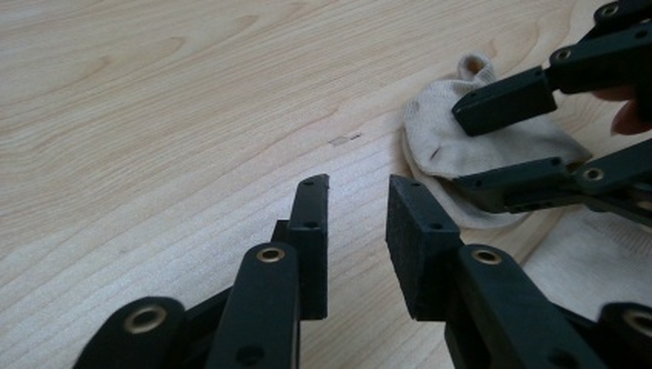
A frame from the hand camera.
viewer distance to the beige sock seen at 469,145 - 16.2 centimeters.
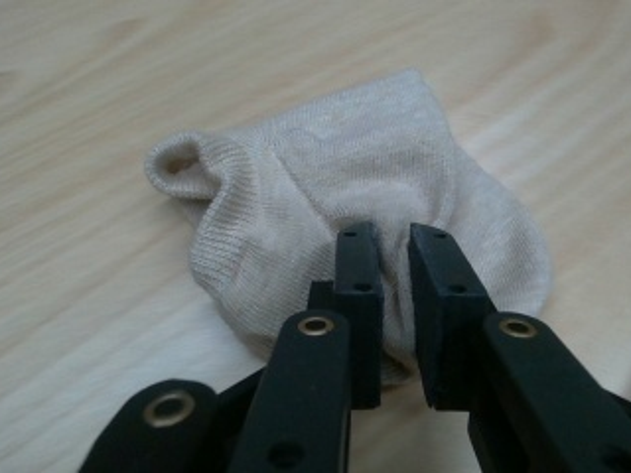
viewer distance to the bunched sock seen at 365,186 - 10.6 centimeters.
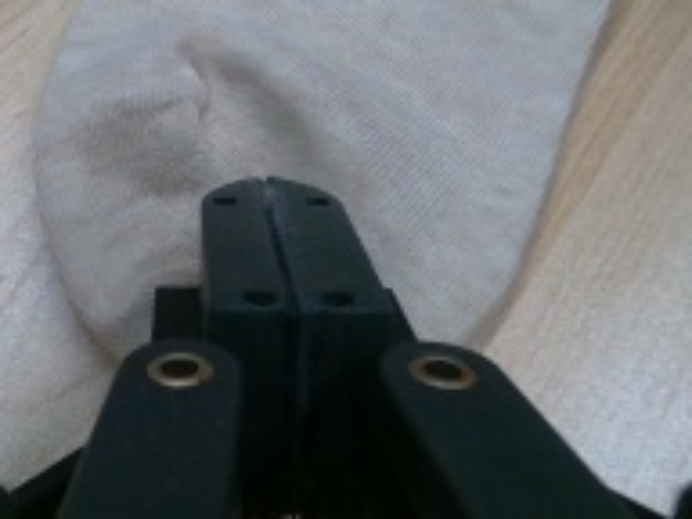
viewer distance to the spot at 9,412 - 9.9 centimeters.
